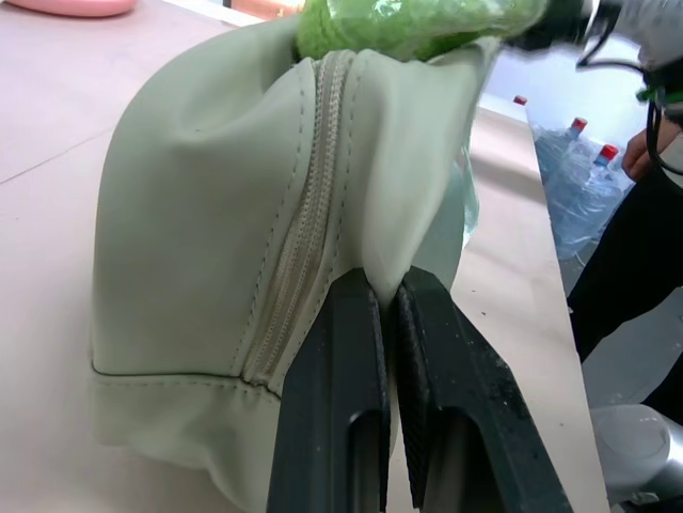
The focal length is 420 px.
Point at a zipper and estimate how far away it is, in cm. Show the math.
Pixel: (297, 267)
Endpoints: (267, 381), (342, 52)
Span in pixels = sqrt((342 - 267)^2 + (381 - 52)^2) = 337 px
Physical span ≈ 8.1 cm
Depth = focal length * physical span / span in pixels = 420 * 8.1 / 337 = 10.1 cm
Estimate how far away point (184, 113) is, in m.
0.095
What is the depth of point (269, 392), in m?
0.106
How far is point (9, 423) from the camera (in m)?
0.155
